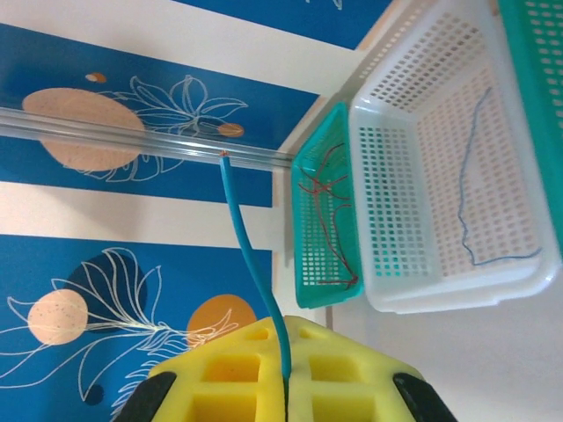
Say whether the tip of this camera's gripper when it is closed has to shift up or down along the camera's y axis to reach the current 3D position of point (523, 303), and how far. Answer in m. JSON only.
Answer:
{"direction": "down", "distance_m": 0.070}

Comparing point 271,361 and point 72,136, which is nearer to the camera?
point 271,361

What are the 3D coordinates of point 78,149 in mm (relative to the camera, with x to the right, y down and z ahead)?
(-444, -135, 757)

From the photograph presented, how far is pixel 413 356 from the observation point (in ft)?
1.756

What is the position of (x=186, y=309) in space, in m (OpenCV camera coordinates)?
(-0.202, 0.214, 0.744)

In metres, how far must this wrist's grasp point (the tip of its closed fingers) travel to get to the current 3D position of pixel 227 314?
0.714

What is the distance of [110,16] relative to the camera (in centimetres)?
48.0

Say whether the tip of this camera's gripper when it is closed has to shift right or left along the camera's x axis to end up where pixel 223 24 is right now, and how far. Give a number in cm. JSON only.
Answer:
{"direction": "left", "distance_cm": 8.2}

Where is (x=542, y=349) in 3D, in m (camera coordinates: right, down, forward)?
(0.275, 0.145, 0.359)

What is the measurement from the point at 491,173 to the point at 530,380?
0.774 feet

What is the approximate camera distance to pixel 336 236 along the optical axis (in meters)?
0.779

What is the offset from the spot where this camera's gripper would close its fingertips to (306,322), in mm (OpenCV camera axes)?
(5, -6, -8)

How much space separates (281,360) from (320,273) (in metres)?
0.691

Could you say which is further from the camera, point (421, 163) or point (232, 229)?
point (232, 229)

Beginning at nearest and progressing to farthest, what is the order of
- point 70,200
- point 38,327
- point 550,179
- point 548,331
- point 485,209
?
1. point 550,179
2. point 548,331
3. point 485,209
4. point 38,327
5. point 70,200

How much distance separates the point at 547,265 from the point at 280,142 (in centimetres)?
65.1

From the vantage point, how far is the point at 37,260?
678mm

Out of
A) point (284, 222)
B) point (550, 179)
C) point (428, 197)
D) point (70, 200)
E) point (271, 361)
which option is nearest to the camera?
point (271, 361)

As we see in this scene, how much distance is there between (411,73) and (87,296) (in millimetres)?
715

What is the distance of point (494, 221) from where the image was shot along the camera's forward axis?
0.418 m

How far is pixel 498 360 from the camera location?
40.3 centimetres

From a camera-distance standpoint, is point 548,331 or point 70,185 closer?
point 548,331

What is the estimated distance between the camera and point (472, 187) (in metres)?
0.453

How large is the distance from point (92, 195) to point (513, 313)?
77.3 centimetres

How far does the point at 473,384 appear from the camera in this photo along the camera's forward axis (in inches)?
16.91

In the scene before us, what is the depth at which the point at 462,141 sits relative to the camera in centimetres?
47.6

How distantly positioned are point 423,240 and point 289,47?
1.187 ft
